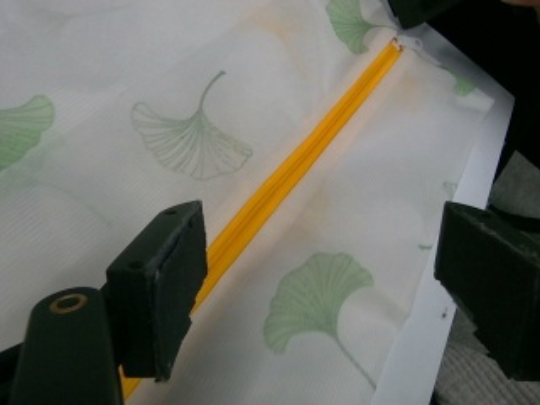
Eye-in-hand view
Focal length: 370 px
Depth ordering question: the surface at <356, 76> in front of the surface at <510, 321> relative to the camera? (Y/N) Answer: N
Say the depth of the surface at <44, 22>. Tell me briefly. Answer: Roughly 176 millimeters.
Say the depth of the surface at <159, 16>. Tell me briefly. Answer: 202 millimeters from the camera.
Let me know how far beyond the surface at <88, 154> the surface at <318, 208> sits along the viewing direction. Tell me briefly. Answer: 25 millimeters, approximately.
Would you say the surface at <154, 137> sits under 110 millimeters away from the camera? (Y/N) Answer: N
